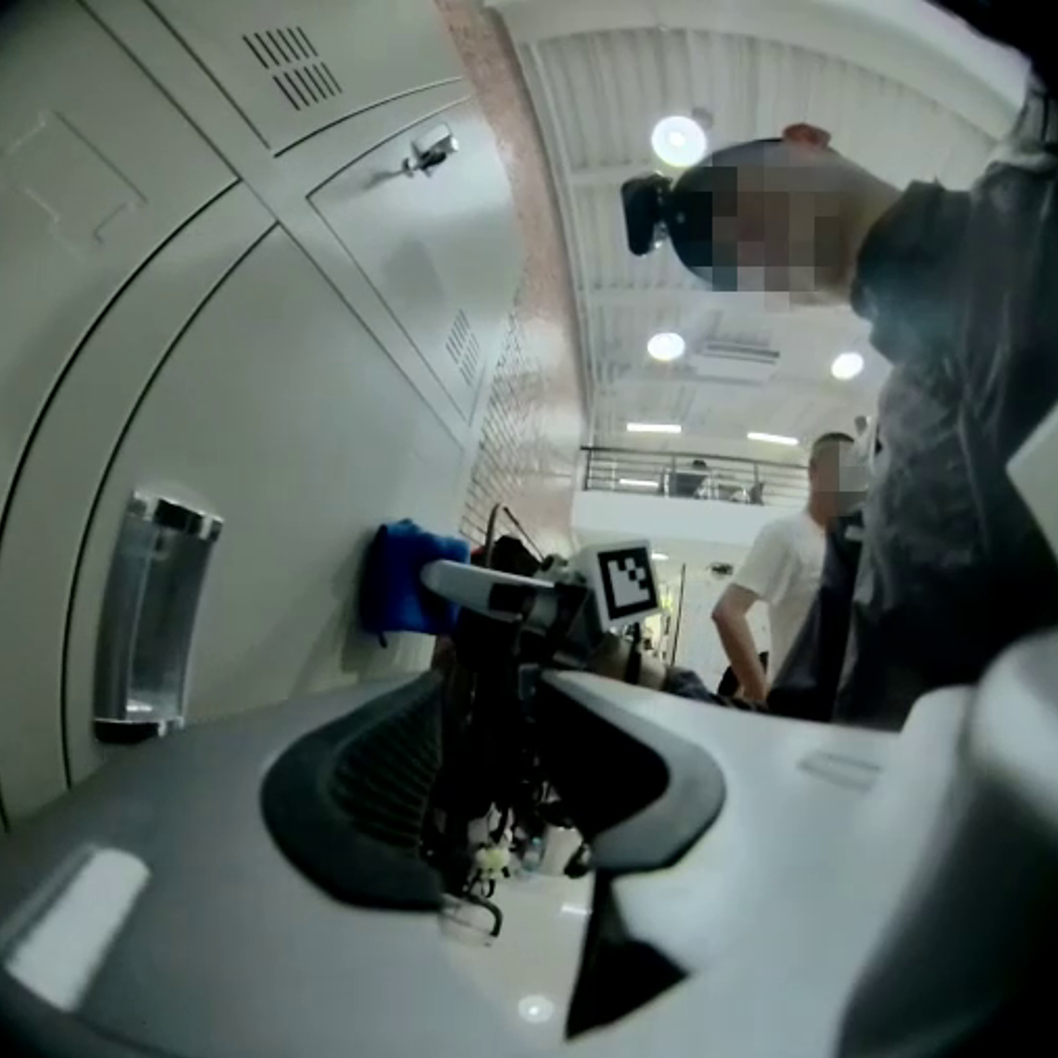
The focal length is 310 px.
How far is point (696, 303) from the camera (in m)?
3.075
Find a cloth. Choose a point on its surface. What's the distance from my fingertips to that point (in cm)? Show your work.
Where the fingertips would meet: pixel (510, 673), depth: about 11.0 cm
Cloth: pixel (398, 580), depth: about 21.7 cm
Ahead = object depth - fingertip depth = 21.7 - 11.0 = 10.7 cm
Right of the fingertips: about -7.2 cm
Down from the fingertips: about -1.7 cm
Total distance = sqrt(ahead^2 + right^2 + down^2) = sqrt(10.7^2 + (-7.2)^2 + (-1.7)^2) = 13.0 cm
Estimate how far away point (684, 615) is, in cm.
322.1
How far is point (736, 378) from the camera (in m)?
3.666
